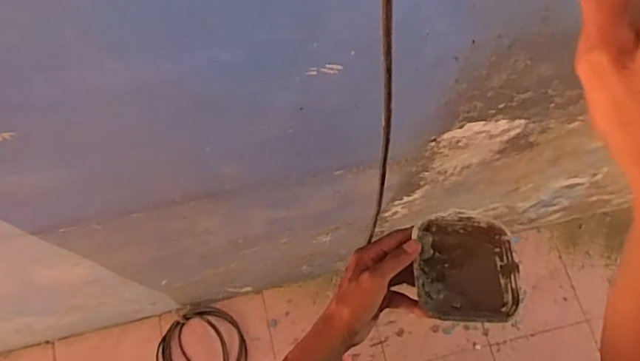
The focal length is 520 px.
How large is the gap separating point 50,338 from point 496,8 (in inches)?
52.87

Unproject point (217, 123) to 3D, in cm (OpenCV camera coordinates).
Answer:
(-10.9, -6.1, 55.0)

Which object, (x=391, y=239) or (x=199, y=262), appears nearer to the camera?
(x=391, y=239)

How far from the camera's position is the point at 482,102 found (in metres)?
0.663

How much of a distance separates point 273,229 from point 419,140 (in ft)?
1.155

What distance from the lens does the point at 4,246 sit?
0.813 meters

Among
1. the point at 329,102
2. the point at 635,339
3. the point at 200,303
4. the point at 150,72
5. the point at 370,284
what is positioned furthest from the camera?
the point at 200,303

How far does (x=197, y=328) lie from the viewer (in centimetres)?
140.8

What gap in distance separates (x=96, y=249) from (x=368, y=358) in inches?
33.70

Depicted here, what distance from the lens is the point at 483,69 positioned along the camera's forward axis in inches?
23.19

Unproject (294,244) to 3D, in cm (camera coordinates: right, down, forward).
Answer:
(-5.3, 13.4, 107.9)

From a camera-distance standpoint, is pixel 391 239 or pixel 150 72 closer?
pixel 150 72

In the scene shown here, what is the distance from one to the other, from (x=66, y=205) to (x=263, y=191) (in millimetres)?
271

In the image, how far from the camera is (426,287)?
552 mm

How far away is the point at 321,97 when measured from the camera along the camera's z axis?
1.851 feet

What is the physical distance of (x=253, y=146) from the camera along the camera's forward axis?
0.630m

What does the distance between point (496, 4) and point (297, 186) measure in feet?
1.348

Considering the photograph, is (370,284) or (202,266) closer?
(370,284)

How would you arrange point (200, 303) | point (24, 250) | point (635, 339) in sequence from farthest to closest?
point (200, 303) > point (24, 250) > point (635, 339)

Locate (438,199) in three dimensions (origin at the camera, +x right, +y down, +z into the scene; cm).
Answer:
(23.9, 3.8, 103.8)

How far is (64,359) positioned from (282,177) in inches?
38.72

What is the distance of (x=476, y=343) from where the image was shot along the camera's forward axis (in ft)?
4.709

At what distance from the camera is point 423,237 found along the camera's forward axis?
573 mm
